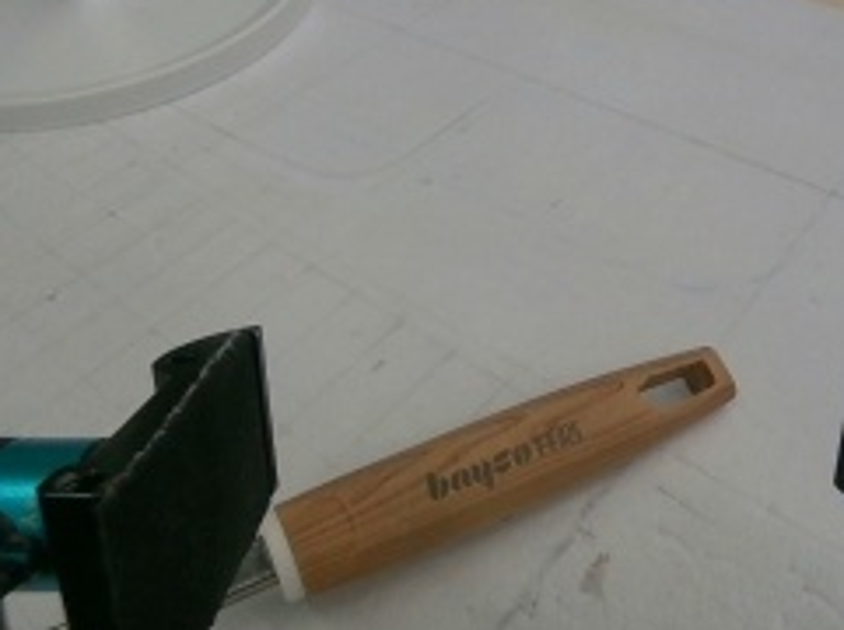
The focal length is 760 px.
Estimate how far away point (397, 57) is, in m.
0.327
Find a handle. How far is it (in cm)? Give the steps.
Location: (506, 463)
Endpoints: (271, 561), (726, 370)
Size in the image = sqrt((726 - 271)^2 + (561 - 370)^2) = 493 px
Physical size: about 11.8 cm
Distance = focal length * physical size / size in the image = 760 * 11.8 / 493 = 18.2 cm
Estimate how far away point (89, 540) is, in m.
0.065
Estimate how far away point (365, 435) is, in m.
0.198
